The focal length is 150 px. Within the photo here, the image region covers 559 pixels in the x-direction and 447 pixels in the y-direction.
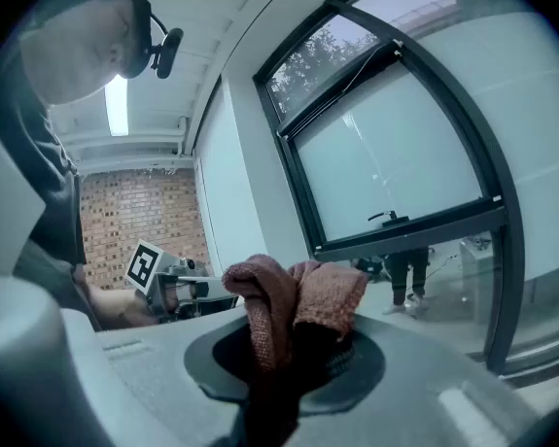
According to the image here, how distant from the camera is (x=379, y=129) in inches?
21.01

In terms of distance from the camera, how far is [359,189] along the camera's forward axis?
65.6 centimetres

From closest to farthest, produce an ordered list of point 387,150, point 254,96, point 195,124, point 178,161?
point 387,150 < point 254,96 < point 195,124 < point 178,161

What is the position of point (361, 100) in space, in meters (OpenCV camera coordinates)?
(0.405, -0.633, 0.562)

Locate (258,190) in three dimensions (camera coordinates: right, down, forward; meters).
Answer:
(-0.113, -0.171, 0.762)

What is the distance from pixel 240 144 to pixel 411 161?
2.742ft

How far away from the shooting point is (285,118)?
2.801ft

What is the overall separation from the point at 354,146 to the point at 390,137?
180 mm

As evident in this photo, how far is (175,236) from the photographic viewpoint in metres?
1.46

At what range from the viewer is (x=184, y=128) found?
1229mm

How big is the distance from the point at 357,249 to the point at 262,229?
0.46 metres

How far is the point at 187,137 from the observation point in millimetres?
1333

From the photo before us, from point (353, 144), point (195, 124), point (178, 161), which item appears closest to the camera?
point (353, 144)

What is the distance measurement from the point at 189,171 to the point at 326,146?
1.68 meters

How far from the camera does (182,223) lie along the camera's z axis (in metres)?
1.52

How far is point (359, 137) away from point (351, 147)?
0.06 metres

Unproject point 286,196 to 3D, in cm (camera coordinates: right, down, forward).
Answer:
(3.9, -15.7, 85.2)

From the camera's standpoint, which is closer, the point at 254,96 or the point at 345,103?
the point at 345,103

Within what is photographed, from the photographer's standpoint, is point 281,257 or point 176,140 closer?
point 281,257

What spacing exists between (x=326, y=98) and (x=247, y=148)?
0.53 m

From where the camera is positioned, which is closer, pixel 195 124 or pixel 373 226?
pixel 373 226

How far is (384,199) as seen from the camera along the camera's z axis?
57.0 cm

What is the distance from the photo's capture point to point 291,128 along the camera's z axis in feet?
2.79
